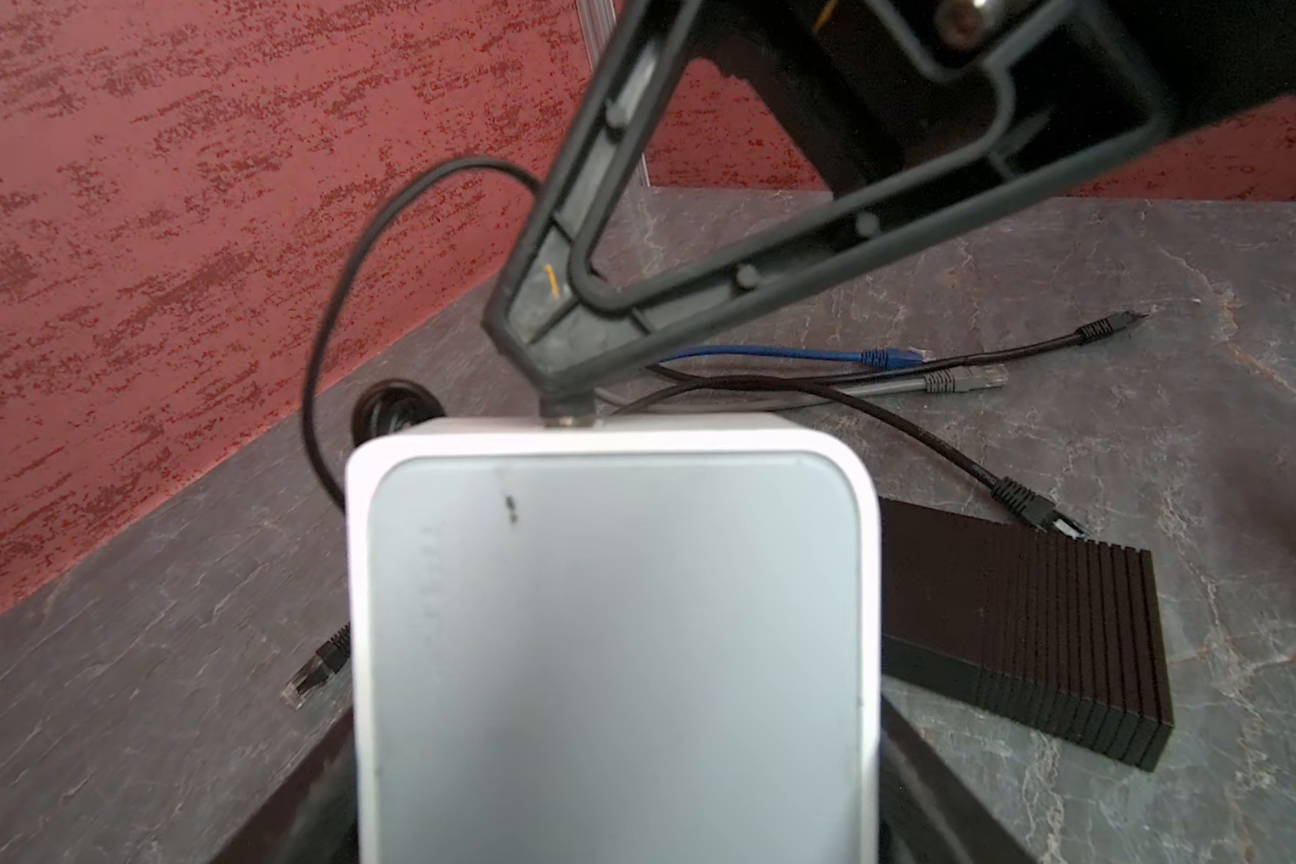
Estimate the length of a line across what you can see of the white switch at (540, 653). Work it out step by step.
Actual size ≈ 6.9 cm
Endpoints: (352, 655), (879, 652)
Apparent size = √((879 - 352)² + (655 - 652)²) = 527 px
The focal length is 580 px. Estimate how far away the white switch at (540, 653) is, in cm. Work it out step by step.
Depth = focal length · actual size / apparent size = 580 · 6.9 / 527 = 7.6 cm
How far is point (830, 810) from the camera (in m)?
0.077
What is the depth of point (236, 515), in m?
0.424
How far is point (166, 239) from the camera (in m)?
0.454
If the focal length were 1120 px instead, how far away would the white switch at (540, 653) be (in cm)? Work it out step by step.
Depth = focal length · actual size / apparent size = 1120 · 6.9 / 527 = 14.7 cm
